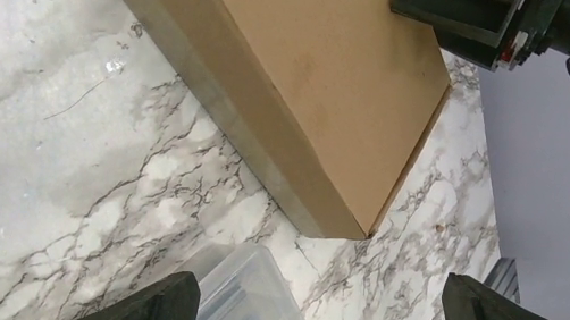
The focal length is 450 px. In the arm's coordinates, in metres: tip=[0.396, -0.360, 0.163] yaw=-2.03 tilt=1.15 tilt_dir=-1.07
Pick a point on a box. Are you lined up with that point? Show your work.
Box: pixel (325, 86)
Where the gripper would land if it went straight down: (118, 258)
Offset right in the image ≈ 0.091 m
Offset up in the image ≈ 0.098 m
Image right, in the arm's axes = (cos(yaw), sin(yaw)) = (cos(-2.03), sin(-2.03)) = (-0.443, -0.896)
Image up, in the arm's axes = (-sin(yaw), cos(yaw)) = (0.896, -0.443)
Move = offset right × image right + offset up × image up = 0.091 × (-0.443, -0.896) + 0.098 × (0.896, -0.443) = (0.047, -0.125) m
Goal = tip + move = (0.396, -0.360) + (0.047, -0.125) = (0.443, -0.485) m
Distance to move = √(0.047² + (-0.125)²) = 0.134 m
Lined up (within 0.02 m)? 0.134 ≥ 0.02, so no
